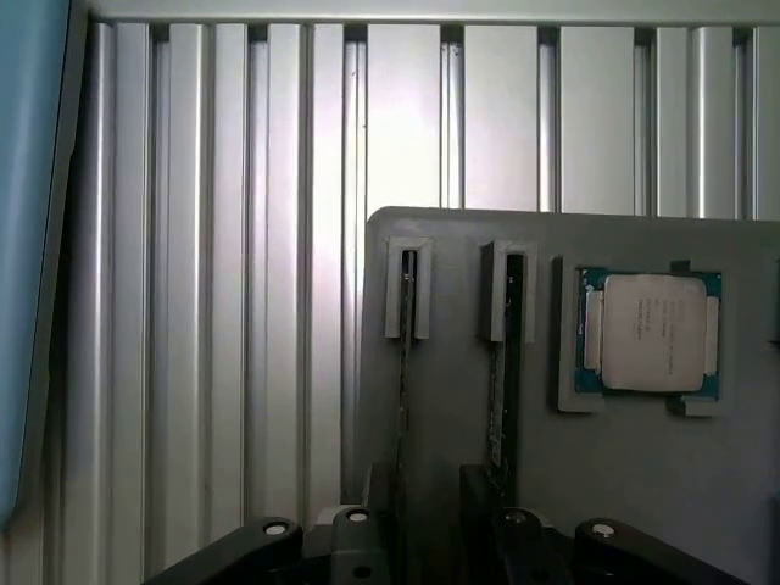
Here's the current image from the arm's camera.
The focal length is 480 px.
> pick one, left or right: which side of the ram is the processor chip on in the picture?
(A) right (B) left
A
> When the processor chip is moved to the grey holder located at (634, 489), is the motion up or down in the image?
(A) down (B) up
A
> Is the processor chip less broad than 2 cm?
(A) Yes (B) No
B
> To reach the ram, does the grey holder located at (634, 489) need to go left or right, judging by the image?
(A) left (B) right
A
